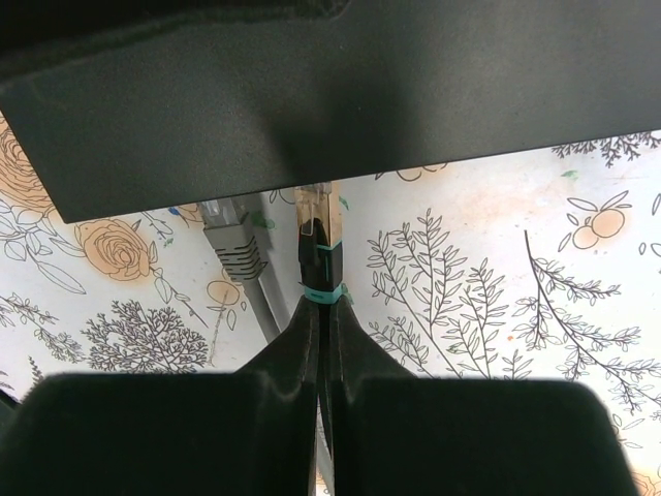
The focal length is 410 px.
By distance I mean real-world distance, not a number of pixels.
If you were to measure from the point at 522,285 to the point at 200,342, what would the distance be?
0.421ft

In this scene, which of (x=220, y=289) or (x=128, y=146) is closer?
(x=128, y=146)

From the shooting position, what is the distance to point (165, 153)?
0.338 feet

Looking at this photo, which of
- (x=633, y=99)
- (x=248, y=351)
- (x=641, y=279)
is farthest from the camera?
(x=248, y=351)

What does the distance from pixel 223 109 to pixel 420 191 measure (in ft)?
0.214

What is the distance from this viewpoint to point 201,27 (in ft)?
0.288

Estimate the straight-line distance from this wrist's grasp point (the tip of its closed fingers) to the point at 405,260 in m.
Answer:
0.033

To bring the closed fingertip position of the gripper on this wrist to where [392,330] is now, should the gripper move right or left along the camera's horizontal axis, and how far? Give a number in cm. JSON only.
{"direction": "right", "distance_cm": 2.6}

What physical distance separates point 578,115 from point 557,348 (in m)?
0.100

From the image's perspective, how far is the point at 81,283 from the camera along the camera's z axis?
0.528ft

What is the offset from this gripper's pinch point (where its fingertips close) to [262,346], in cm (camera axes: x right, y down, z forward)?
(-2.7, 2.0, 1.9)

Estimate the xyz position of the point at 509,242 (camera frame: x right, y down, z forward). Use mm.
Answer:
(60, -3, 135)

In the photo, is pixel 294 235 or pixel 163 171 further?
pixel 294 235

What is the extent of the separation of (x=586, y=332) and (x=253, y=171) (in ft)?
0.441

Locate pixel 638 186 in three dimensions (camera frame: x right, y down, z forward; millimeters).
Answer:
(94, -20, 122)

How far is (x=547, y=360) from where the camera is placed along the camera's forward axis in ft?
0.520

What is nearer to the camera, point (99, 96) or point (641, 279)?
point (99, 96)

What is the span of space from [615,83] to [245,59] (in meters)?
0.080

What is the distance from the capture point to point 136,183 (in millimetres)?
109

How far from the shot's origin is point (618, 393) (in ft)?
0.539

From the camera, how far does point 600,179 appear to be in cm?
12.2

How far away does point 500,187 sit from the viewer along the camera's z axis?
0.126 m

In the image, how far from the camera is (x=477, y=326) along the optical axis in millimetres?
153

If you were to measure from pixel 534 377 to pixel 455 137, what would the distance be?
0.117 m

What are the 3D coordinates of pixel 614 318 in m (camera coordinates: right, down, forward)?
(0.103, 0.024, 0.146)

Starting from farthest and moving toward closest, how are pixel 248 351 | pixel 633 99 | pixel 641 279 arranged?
pixel 248 351 > pixel 641 279 > pixel 633 99

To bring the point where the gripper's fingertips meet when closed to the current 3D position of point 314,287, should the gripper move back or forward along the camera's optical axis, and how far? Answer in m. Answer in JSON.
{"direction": "back", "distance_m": 0.022}
